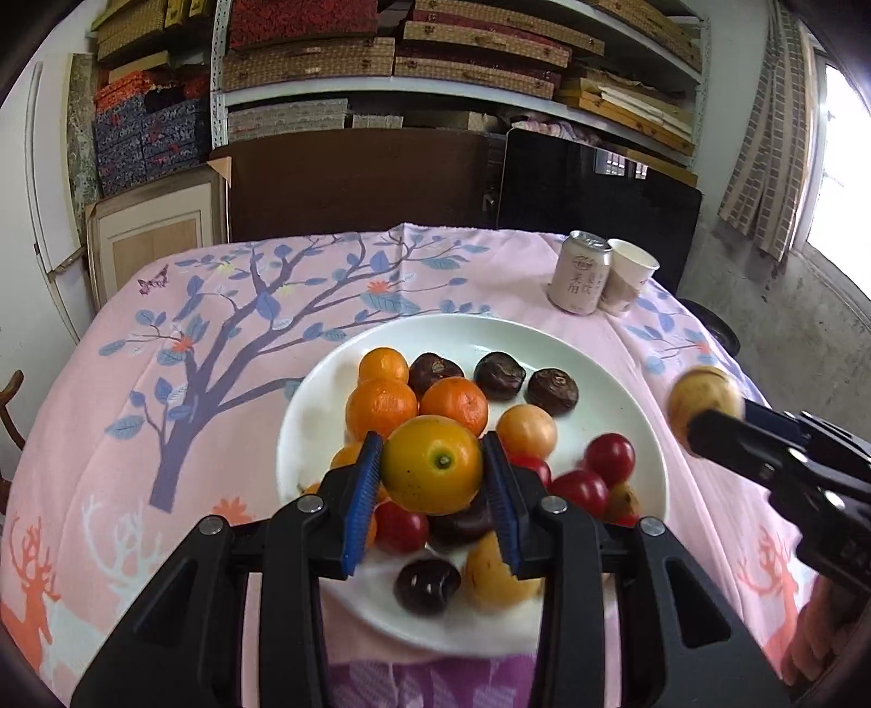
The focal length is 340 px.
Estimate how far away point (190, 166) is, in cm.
72.5
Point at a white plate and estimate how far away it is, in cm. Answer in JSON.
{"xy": [313, 428], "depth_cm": 20.0}
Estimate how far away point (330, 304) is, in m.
0.339
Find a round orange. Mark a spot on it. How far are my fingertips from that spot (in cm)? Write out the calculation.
Where the fingertips would meet: at (429, 446), depth ≈ 13.1 cm
Round orange: at (458, 399), depth ≈ 19.9 cm
Ahead = object depth - fingertip depth = 19.9 - 13.1 = 6.8 cm
Right of the fingertips ≈ 1.7 cm
Down from the fingertips ≈ -1.1 cm
Distance = √(ahead² + right² + down²) = √(6.8² + 1.7² + (-1.1)²) = 7.1 cm
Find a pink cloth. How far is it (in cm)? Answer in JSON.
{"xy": [155, 431], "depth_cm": 19.7}
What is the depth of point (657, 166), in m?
0.922
